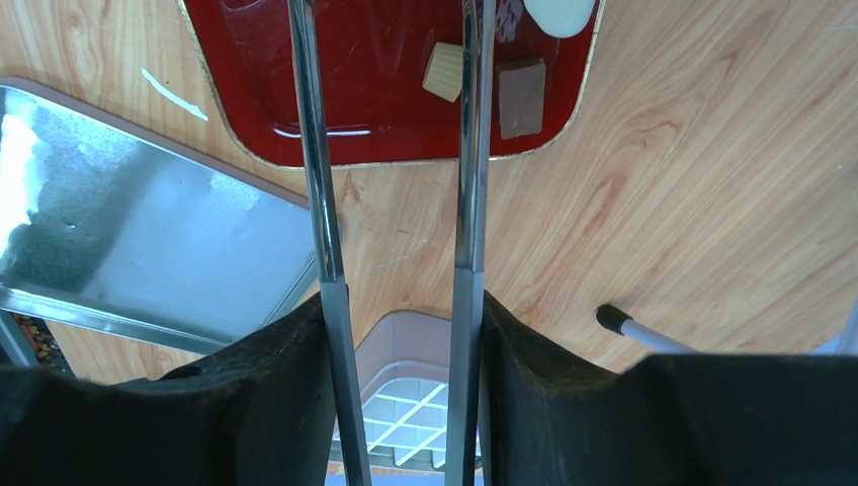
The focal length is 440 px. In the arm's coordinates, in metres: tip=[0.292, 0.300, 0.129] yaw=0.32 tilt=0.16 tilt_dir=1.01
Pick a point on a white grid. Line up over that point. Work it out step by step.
White grid: at (406, 407)
Where the gripper would land: (389, 133)
Offset right in the picture ~ -0.006 m (as if seen from straight overhead; perspective puts the point's pixel right of the landing spot)
Offset up in the picture ~ -0.225 m
Picture right, in the arm's axes = (cos(yaw), sin(yaw)) = (cos(0.32), sin(0.32)) = (0.949, 0.315)
Picture up, in the arm's axes = (-sin(yaw), cos(yaw)) = (-0.315, 0.949)
Move = offset right * picture right + offset up * picture up = -0.006 * (0.949, 0.315) + (-0.225) * (-0.315, 0.949) = (0.065, -0.215) m
Goal = tip + move = (0.292, 0.300) + (0.065, -0.215) = (0.357, 0.085) m
Length of the move = sqrt(0.065**2 + (-0.215)**2) = 0.225 m
Already lined up (within 0.02 m)? 0.225 >= 0.02, so no
